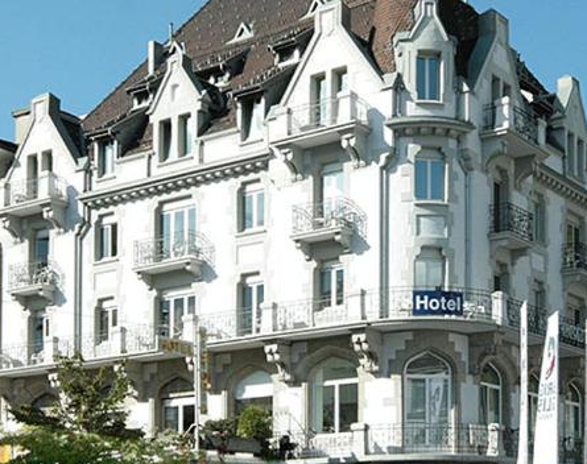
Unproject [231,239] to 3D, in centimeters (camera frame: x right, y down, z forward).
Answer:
(-231, 27, 5508)

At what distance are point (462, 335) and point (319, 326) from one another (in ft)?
16.0

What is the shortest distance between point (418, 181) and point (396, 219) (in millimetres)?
1561

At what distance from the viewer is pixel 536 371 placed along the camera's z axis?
5512 centimetres

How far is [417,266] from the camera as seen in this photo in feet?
166

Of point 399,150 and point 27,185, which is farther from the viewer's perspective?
point 27,185

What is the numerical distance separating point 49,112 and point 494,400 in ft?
73.2

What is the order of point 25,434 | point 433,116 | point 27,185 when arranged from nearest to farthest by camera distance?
1. point 25,434
2. point 433,116
3. point 27,185

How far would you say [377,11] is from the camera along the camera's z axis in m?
54.3

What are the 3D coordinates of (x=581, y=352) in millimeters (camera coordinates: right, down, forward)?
(10896, 4576, 56669)

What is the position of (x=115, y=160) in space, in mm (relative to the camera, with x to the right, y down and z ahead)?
(-7198, -2907, 59500)

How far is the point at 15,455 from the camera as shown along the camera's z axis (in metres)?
46.0

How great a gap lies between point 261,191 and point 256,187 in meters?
0.31

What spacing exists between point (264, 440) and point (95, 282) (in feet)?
37.5

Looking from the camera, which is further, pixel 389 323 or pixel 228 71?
pixel 228 71

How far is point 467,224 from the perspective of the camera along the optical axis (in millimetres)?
51881

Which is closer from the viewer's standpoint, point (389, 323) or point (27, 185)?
point (389, 323)

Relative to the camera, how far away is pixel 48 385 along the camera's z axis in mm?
59577

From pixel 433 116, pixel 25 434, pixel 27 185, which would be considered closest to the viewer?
pixel 25 434

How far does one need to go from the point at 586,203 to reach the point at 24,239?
23.4 m

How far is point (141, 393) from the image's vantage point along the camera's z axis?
56662mm

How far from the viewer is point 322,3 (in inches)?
2159

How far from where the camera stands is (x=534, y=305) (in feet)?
184
